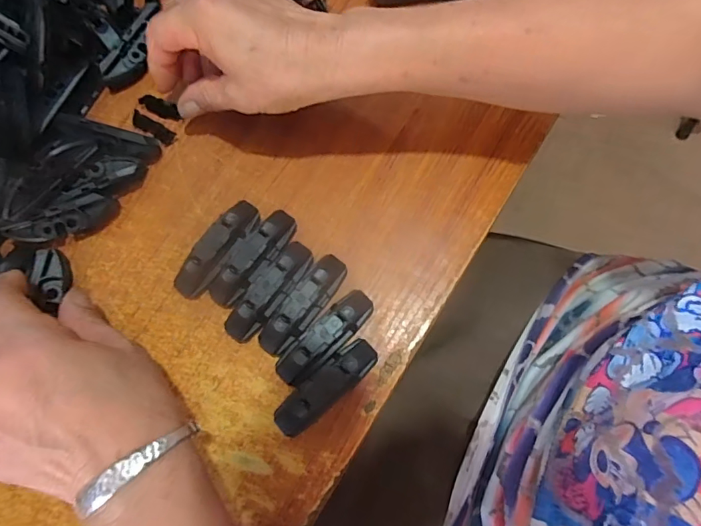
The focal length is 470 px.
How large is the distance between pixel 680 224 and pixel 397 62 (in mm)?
978

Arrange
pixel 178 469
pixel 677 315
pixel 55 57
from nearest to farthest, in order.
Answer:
1. pixel 178 469
2. pixel 677 315
3. pixel 55 57

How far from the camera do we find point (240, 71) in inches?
10.81

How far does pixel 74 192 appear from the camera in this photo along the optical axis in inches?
12.36

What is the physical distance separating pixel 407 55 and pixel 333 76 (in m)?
0.043

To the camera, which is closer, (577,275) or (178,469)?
(178,469)

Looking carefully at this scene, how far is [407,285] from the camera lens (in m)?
0.317

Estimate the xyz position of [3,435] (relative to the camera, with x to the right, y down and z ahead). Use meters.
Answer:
(-0.155, 0.077, 0.213)

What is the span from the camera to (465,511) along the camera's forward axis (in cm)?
35.3

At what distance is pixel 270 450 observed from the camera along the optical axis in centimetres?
29.1

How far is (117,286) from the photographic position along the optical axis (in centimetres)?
32.1

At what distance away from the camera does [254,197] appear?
33.4 centimetres

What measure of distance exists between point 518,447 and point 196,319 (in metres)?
0.244

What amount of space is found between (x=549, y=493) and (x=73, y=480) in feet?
0.844

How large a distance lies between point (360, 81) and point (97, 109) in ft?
0.689

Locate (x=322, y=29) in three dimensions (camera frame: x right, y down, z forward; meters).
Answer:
(-0.016, -0.132, 0.268)

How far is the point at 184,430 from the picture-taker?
0.776 ft

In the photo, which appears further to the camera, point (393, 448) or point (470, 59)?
point (393, 448)

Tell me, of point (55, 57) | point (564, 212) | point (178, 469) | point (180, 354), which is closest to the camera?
point (178, 469)

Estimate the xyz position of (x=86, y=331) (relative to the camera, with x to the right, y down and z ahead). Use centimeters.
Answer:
(-14.2, 3.7, 25.7)

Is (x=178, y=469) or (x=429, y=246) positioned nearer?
(x=178, y=469)

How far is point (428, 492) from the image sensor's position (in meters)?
0.377

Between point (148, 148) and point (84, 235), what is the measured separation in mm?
75
